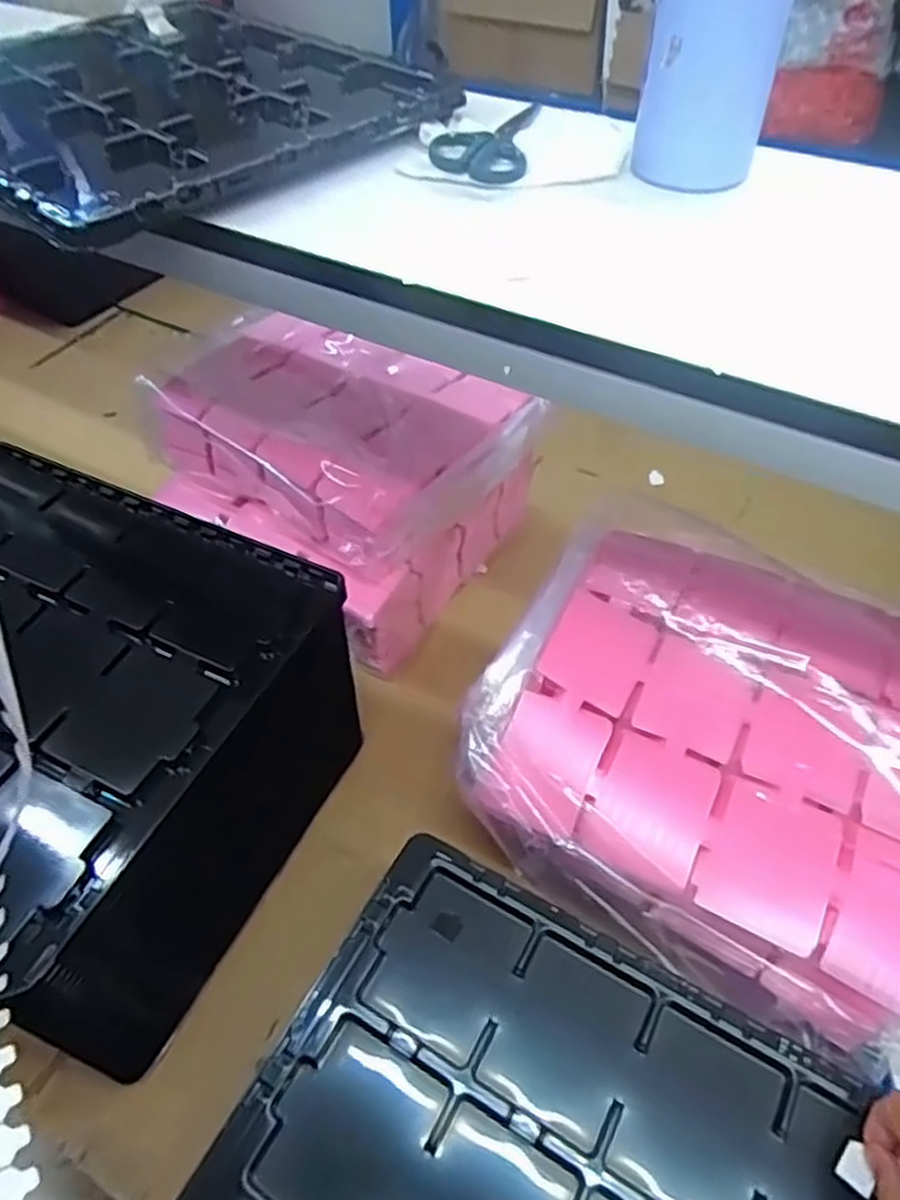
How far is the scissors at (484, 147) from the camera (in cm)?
55.6
